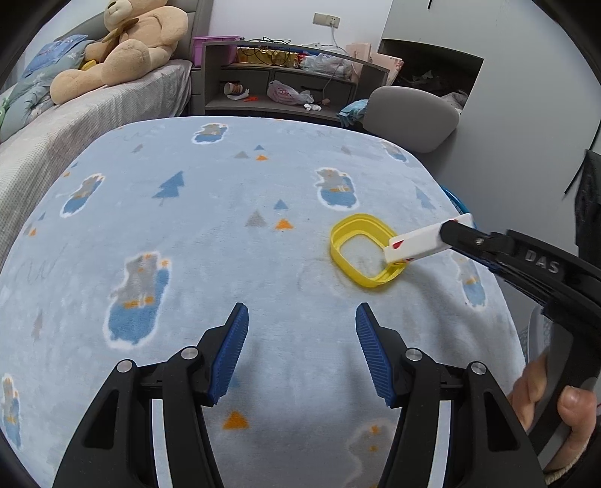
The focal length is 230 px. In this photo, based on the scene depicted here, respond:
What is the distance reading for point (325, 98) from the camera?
1034 millimetres

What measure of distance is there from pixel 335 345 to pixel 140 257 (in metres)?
0.177

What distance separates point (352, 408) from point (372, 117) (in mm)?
772

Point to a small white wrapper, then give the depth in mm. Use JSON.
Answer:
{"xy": [428, 240], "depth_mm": 171}

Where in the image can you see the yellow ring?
[363, 255]

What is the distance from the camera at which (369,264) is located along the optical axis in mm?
211

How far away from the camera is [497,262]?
0.386 ft

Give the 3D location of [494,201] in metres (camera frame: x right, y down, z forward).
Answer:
(0.593, -0.169, 0.516)

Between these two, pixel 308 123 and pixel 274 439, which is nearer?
pixel 274 439

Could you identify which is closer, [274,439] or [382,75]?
[274,439]

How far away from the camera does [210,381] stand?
0.218 ft

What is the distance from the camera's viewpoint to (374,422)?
124 mm

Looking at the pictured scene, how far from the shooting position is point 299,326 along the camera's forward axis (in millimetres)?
162

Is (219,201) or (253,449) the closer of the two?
(253,449)

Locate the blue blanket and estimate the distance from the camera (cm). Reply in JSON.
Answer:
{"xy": [225, 233], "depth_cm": 20.1}

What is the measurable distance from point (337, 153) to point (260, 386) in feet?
1.110

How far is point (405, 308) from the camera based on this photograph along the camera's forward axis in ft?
0.616

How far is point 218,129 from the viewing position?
1.099 feet

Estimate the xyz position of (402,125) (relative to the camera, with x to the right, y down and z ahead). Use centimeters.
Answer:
(32.6, -42.6, 61.2)

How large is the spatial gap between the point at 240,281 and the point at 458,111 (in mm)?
1039
